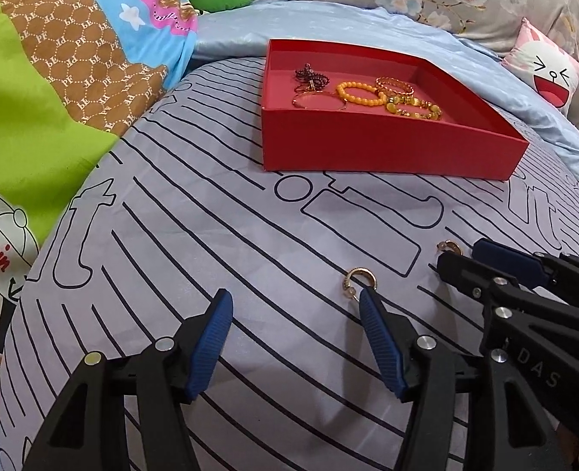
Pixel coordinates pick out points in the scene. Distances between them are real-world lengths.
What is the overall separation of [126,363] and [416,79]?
0.458m

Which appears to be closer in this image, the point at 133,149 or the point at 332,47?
the point at 133,149

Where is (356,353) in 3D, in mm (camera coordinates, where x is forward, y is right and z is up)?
(112, 31, -56)

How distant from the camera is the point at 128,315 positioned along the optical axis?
11.5 cm

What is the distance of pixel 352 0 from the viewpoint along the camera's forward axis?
29.67 inches

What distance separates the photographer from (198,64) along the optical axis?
35.9cm

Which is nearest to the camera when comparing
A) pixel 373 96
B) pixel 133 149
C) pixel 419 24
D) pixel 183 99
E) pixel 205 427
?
pixel 205 427

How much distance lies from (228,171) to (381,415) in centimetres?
17.6

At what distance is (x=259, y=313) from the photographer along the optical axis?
12.3 centimetres

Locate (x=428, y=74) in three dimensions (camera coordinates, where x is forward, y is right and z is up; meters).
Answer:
(0.298, 0.206, 0.237)

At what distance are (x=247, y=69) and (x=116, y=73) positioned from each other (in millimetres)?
193

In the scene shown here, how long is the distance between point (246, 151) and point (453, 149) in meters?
0.162

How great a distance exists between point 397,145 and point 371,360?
0.452 feet

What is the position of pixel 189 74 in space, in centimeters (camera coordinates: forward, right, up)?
(31.3, -14.8, 23.2)

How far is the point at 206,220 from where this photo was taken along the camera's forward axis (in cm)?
15.4

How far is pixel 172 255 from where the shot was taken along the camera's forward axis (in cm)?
13.8

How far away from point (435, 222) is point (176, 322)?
16.9 cm

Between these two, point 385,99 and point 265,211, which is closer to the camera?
point 265,211

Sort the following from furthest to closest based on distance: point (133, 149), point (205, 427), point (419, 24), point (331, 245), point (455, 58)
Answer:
point (419, 24) → point (455, 58) → point (133, 149) → point (331, 245) → point (205, 427)

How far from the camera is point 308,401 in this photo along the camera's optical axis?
9.9 centimetres

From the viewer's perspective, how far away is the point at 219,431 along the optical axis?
0.088 meters

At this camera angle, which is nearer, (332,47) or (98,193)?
(98,193)

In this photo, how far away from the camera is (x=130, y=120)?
243 millimetres
